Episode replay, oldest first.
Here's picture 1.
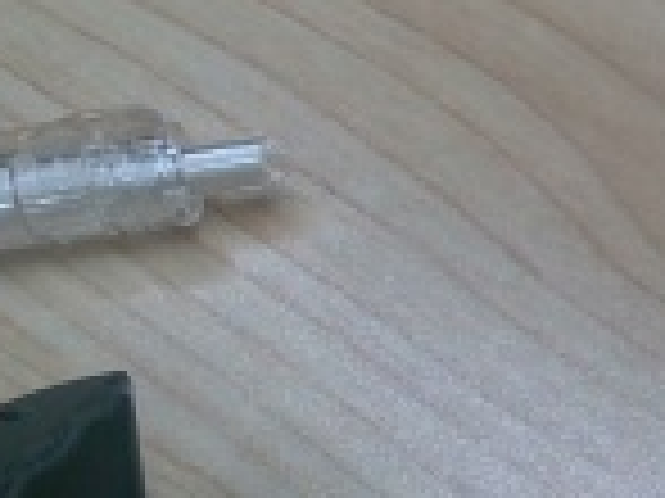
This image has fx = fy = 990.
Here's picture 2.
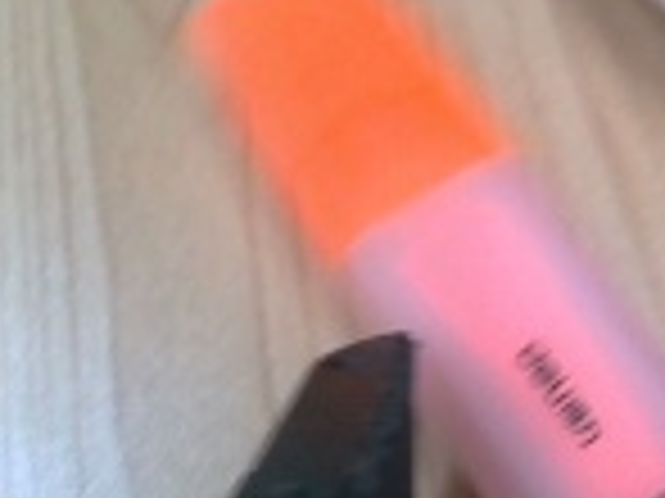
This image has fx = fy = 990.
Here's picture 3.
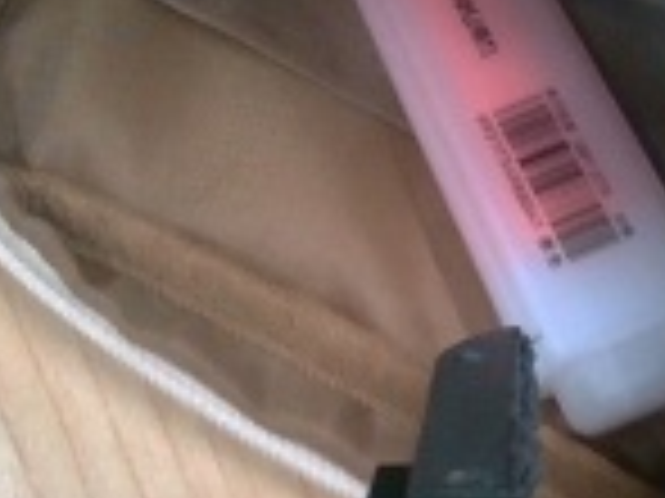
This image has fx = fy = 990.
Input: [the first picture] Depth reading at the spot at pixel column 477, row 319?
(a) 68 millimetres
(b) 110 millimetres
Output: (b)
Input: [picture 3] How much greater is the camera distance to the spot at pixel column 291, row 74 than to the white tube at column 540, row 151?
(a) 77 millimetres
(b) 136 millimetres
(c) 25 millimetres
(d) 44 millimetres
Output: (d)
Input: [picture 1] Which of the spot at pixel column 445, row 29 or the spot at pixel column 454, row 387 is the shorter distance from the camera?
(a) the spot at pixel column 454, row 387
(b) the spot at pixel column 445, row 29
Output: (a)
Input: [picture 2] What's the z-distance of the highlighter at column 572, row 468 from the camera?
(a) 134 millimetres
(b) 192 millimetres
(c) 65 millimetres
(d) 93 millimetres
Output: (d)
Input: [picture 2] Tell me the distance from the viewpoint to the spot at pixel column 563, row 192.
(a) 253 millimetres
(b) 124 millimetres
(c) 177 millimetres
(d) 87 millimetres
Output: (b)
